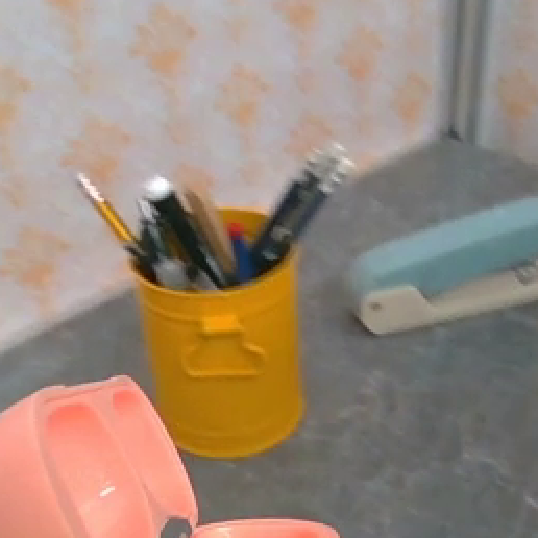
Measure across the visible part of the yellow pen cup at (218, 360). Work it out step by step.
Real size ≈ 8.3 cm
Opposite edges: (153, 371), (299, 348)
Apparent size = √((299 − 153)² + (371 − 348)²) = 148 px
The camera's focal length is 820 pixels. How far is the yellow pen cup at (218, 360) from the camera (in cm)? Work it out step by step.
Depth = focal length × real size ÷ apparent size = 820 × 8.3 ÷ 148 = 46.0 cm
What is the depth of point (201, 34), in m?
0.63
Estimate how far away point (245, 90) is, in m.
0.68
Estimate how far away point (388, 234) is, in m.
0.68
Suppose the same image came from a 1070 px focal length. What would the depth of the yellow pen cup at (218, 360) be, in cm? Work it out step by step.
Depth = focal length × real size ÷ apparent size = 1070 × 8.3 ÷ 148 = 60.0 cm
